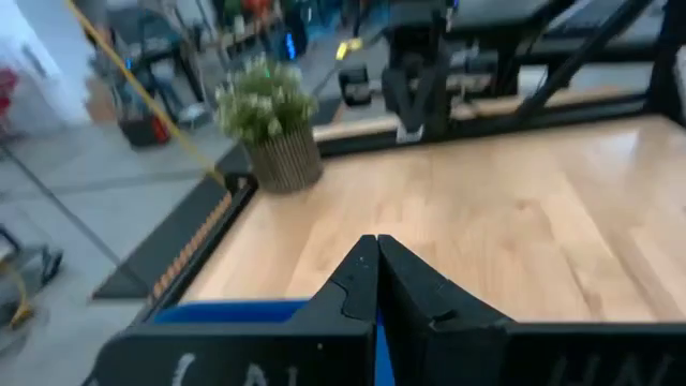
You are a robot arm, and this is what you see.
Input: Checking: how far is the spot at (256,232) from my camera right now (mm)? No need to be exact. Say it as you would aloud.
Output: five hundred ninety-four millimetres
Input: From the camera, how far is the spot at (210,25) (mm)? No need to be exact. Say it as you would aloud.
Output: four thousand seven hundred seven millimetres
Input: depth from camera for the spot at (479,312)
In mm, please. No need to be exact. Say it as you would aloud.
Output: sixty-one millimetres
